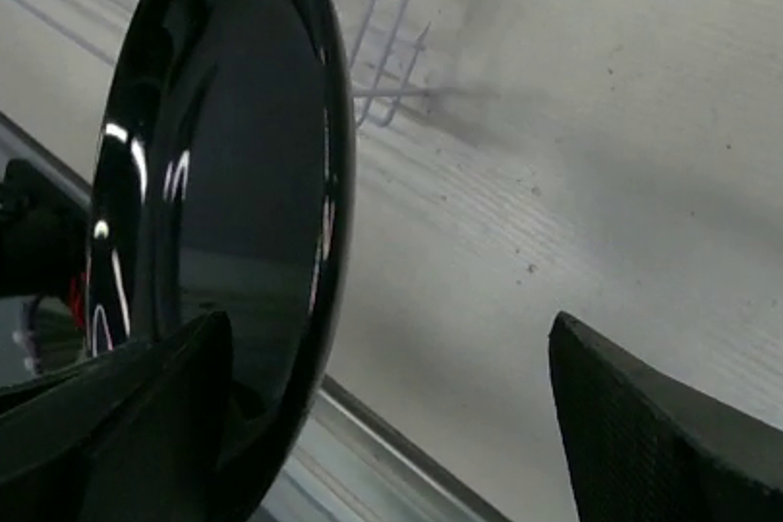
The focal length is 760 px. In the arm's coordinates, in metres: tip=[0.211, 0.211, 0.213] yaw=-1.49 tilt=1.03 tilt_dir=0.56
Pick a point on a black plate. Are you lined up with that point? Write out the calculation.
Black plate: at (225, 174)
Where the gripper would land if lowered straight down: (385, 298)
Gap right in the image: about -0.056 m
Gap up in the image: about 0.025 m
Image right, in the arm's axes = (cos(yaw), sin(yaw)) = (cos(-1.49), sin(-1.49)) = (0.081, -0.997)
Image up, in the arm's axes = (-sin(yaw), cos(yaw)) = (0.997, 0.081)
Move = gap right * image right + gap up * image up = -0.056 * (0.081, -0.997) + 0.025 * (0.997, 0.081) = (0.020, 0.058) m
Target = tip + move = (0.211, 0.211) + (0.020, 0.058) = (0.231, 0.269) m
Length of the move = sqrt(0.020^2 + 0.058^2) = 0.061 m
Lined up (within 0.02 m)? 0.061 >= 0.02, so no
